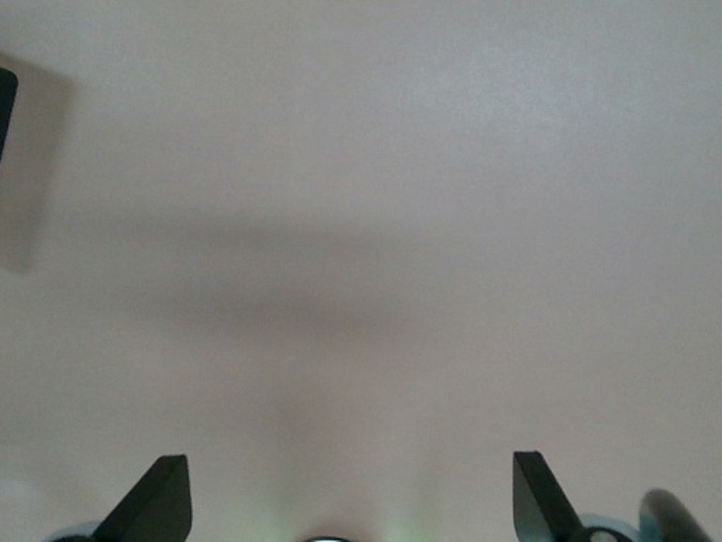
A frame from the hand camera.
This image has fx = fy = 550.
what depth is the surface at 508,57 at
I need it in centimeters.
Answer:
Maybe 59.6 centimeters.
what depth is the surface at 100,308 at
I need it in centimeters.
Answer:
Maybe 71.9 centimeters.
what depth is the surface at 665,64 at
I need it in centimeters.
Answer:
Maybe 57.9 centimeters.
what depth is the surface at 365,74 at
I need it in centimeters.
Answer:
Maybe 61.8 centimeters.
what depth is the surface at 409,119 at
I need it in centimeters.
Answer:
Maybe 62.3 centimeters.
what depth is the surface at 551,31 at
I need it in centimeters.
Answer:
Maybe 58.5 centimeters.
